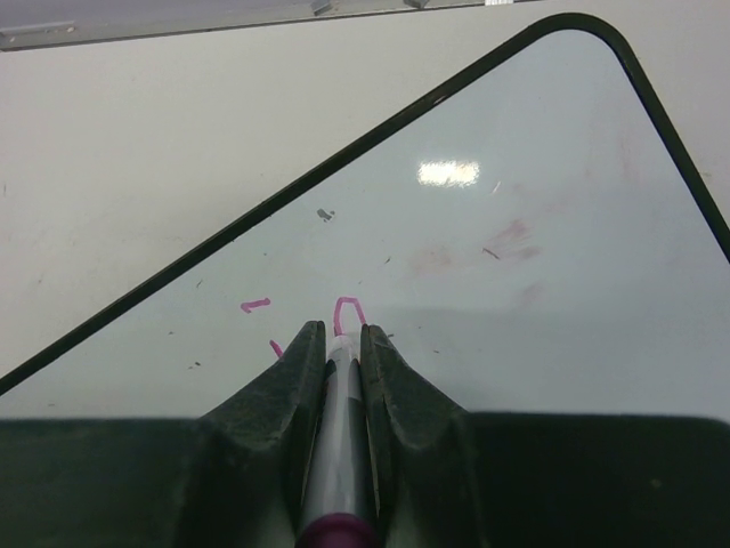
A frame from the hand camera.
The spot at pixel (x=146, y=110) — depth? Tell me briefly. I'd say 0.490 m.
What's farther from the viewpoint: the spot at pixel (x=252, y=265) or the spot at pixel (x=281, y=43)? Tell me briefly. The spot at pixel (x=281, y=43) is further.
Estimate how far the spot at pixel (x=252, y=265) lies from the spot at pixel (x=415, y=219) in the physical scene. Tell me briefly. 0.063 m
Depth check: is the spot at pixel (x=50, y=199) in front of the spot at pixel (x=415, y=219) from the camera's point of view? No.
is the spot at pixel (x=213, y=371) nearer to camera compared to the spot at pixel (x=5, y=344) Yes.
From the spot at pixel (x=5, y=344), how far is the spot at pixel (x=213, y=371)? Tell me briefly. They're about 0.365 m apart.
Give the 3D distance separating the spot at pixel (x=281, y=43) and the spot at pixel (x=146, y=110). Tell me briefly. I get 0.151 m.
